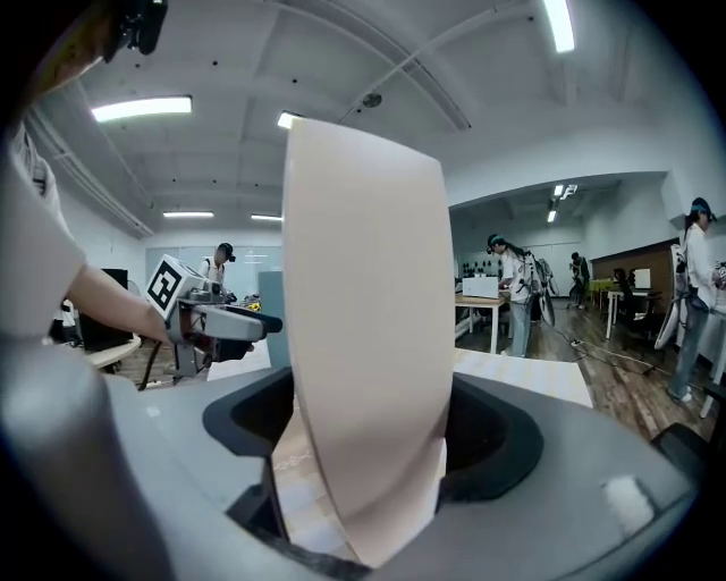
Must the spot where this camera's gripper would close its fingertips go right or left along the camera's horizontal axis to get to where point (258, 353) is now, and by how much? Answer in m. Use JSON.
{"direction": "left", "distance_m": 0.467}

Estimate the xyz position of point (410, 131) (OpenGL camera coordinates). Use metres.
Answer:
(0.734, 2.629, -2.224)

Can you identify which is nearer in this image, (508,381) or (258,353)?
(508,381)

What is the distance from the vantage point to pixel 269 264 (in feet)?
15.724

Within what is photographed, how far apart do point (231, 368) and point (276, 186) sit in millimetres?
4643

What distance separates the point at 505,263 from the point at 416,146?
2.514 m

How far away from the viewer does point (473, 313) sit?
2911 millimetres

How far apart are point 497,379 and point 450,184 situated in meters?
2.798

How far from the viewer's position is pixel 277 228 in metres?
4.819

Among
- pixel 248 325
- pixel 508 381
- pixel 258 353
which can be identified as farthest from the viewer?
pixel 258 353

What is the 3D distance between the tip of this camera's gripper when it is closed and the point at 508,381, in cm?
46.5

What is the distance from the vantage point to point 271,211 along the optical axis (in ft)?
15.579

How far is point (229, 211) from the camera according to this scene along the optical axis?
152.72 inches

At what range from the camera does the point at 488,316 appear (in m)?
2.936

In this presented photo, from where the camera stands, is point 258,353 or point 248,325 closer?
point 248,325

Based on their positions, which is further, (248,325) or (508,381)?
(508,381)

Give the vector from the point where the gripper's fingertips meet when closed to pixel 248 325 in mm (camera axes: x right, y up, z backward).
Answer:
(-135, 9, -76)

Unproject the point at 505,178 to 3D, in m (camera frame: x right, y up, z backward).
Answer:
(1.819, 1.435, -1.645)

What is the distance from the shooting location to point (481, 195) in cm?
193.8

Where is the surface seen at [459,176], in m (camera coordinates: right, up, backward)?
(1.402, 1.674, -2.111)

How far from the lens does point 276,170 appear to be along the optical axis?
3148 millimetres

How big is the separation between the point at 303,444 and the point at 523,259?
7.357ft

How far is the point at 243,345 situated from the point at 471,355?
638 mm

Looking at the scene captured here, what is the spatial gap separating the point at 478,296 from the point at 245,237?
5633 millimetres

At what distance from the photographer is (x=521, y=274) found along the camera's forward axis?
144.7cm

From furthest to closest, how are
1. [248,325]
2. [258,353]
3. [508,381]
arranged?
[258,353] > [508,381] > [248,325]
